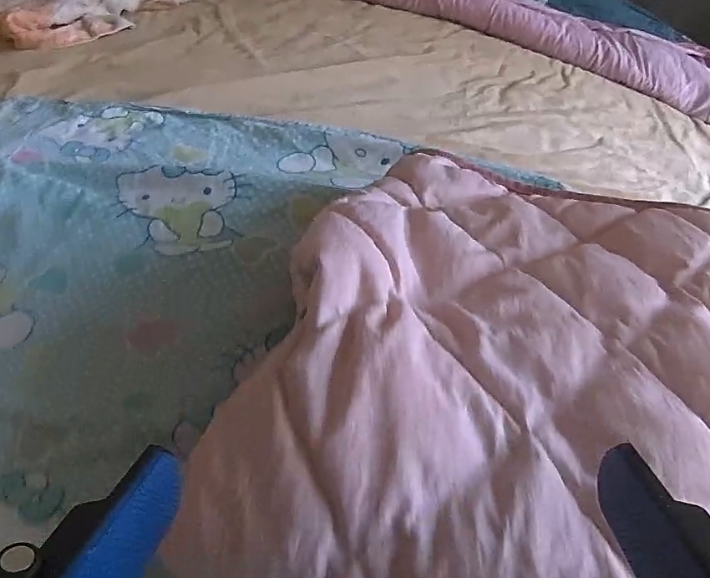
Question: Along the viewing direction, how far away is the pink quilted underside near x=521, y=381?
Answer: 178 mm

Question: hey which is further back, point x=663, y=248 or point x=518, y=126
Answer: point x=518, y=126

Question: Point x=525, y=103 is how far from the camera?
Answer: 672 mm

Question: If I'm looking through this camera, how far away is point x=150, y=36?
Answer: 644 mm

Question: depth of point x=480, y=512
Answer: 143 mm

Question: How far off is point x=651, y=395 from whoever took this picture?
Answer: 174 mm

